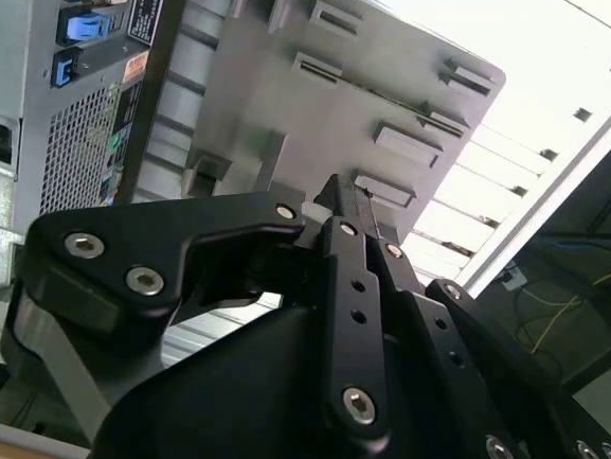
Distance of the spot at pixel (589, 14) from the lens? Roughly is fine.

12 in.

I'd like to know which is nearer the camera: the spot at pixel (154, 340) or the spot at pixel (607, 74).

The spot at pixel (154, 340).

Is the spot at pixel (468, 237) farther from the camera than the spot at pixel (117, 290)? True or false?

True.

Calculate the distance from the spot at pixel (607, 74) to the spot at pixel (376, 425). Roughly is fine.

15 in.

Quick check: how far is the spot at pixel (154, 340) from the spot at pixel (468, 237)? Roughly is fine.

15 in.

